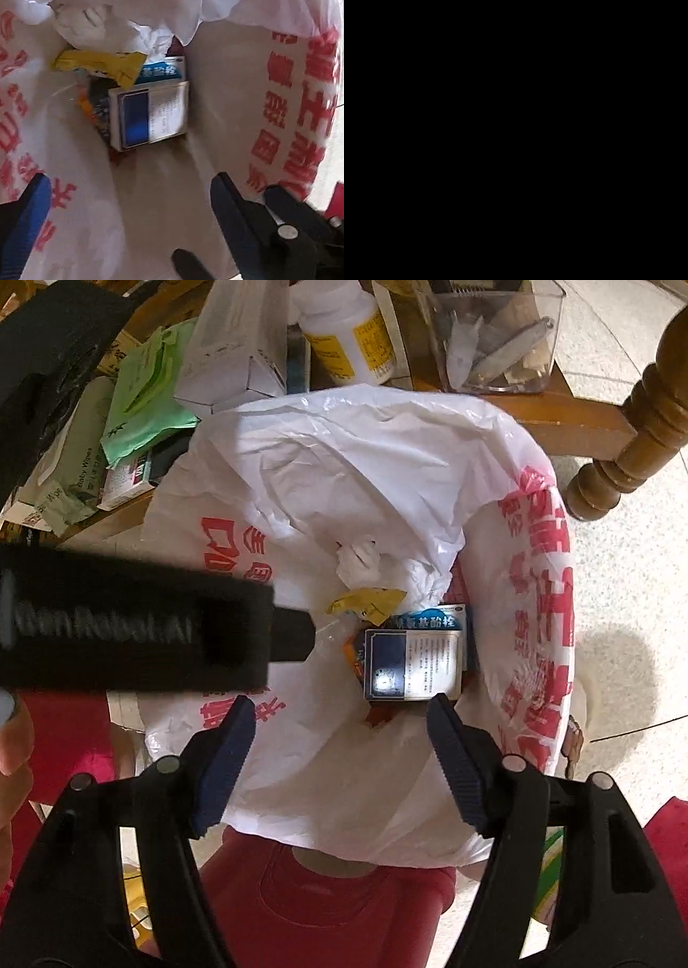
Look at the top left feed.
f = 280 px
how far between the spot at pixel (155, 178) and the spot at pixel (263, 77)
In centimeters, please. 14.2 cm
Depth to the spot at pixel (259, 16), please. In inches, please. 6.6 in
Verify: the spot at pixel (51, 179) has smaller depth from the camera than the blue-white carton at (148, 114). yes
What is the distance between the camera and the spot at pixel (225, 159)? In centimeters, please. 27.0 cm
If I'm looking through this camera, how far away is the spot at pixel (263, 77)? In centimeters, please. 21.3 cm
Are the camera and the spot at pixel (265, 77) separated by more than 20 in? no
